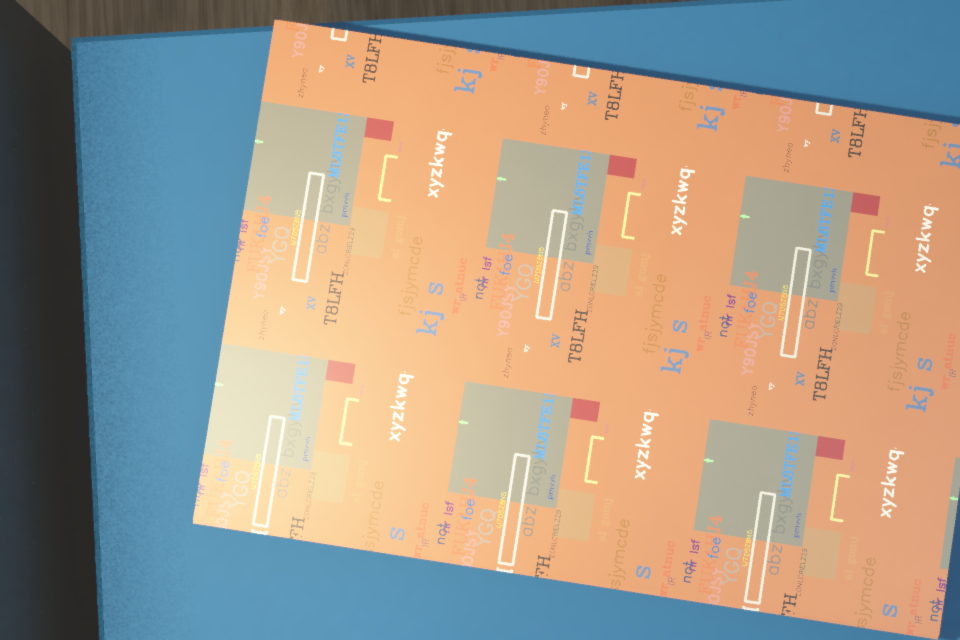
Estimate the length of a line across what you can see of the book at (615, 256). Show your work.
Real size: about 14.9 cm
Endpoints: (565, 580), (644, 76)
Apparent size = sqrt((644 - 565)^2 + (580 - 76)^2) = 510 px
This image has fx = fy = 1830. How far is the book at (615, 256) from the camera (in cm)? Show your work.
Depth = focal length * real size / apparent size = 1830 * 14.9 / 510 = 53.5 cm
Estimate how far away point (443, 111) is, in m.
0.537
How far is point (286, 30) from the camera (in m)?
0.538
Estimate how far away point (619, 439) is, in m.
0.531
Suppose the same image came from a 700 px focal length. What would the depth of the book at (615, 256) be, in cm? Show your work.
Depth = focal length * real size / apparent size = 700 * 14.9 / 510 = 20.5 cm
